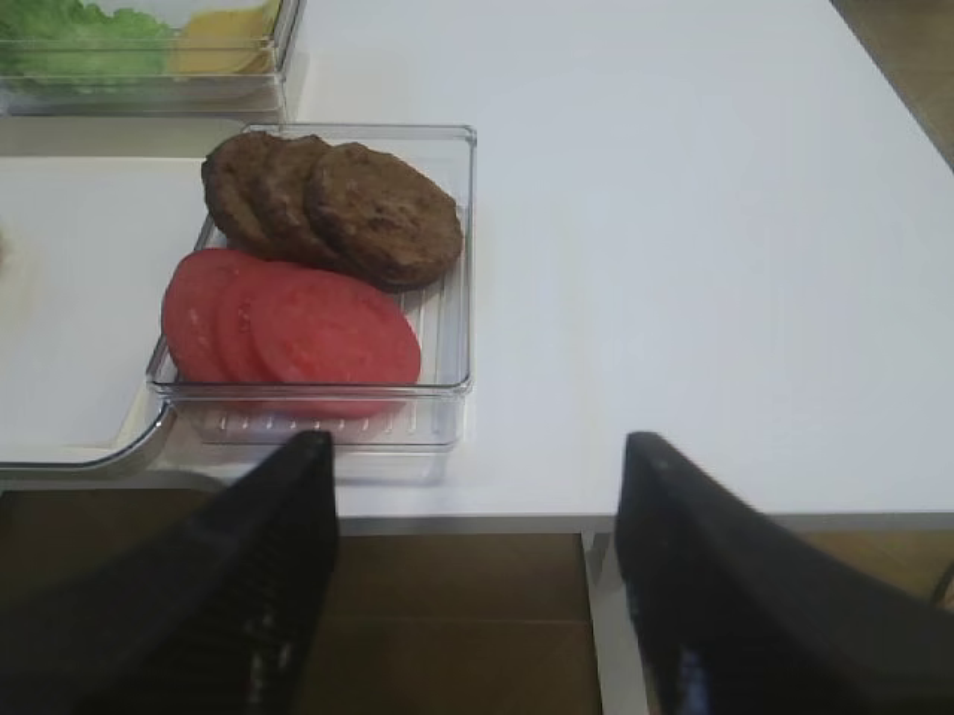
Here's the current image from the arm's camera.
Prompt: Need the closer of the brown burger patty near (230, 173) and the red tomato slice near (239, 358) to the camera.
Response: The red tomato slice

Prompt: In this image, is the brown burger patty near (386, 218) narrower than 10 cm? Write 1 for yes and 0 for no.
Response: 1

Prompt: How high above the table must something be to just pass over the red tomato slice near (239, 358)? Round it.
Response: About 5 cm

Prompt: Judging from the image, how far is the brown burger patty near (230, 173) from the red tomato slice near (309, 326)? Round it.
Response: About 10 cm

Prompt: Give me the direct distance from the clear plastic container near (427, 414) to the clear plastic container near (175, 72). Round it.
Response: About 30 cm

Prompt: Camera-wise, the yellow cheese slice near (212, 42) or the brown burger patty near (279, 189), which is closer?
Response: The brown burger patty

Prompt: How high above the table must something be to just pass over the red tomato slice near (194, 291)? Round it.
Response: About 6 cm

